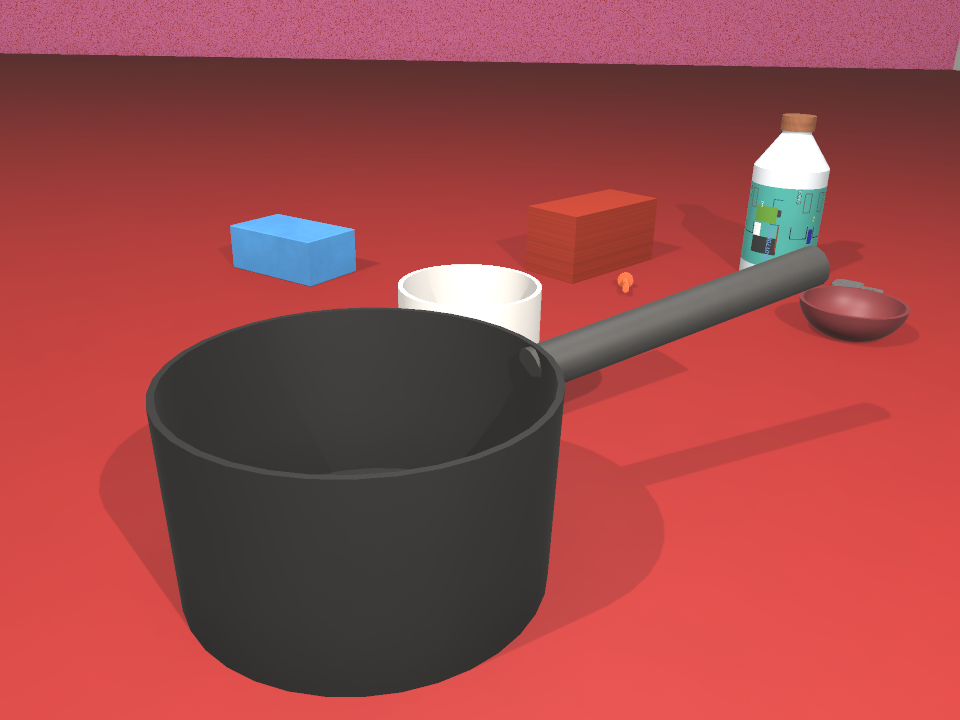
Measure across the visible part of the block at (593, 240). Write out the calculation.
Real span ≈ 8.2 cm
Edges: (584, 195), (600, 274)
Apparent span = sqrt((600 - 584)^2 + (274 - 195)^2) = 81 px
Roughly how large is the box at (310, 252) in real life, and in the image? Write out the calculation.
Real span ≈ 12.0 cm
Edges: (231, 237), (355, 262)
Apparent span = sqrt((355 - 231)^2 + (262 - 237)^2) = 126 px
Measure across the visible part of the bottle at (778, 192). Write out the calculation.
Real span ≈ 6.6 cm
Edges: (750, 189), (824, 199)
Apparent span = sqrt((824 - 750)^2 + (199 - 189)^2) = 75 px
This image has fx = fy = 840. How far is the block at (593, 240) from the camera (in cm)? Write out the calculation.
Distance = focal length * real span / apparent span = 840 * 8.2 / 81 = 85.0 cm
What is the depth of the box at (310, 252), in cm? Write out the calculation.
Distance = focal length * real span / apparent span = 840 * 12.0 / 126 = 80.0 cm
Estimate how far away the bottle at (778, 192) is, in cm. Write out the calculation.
Distance = focal length * real span / apparent span = 840 * 6.6 / 75 = 73.9 cm
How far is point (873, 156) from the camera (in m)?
1.527
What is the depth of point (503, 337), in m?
0.404
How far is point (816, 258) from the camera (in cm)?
43.3
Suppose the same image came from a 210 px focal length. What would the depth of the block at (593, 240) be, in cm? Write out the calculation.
Distance = focal length * real span / apparent span = 210 * 8.2 / 81 = 21.3 cm
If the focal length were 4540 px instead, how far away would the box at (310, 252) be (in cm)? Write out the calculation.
Distance = focal length * real span / apparent span = 4540 * 12.0 / 126 = 432.4 cm
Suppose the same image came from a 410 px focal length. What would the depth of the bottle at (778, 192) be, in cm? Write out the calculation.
Distance = focal length * real span / apparent span = 410 * 6.6 / 75 = 36.1 cm
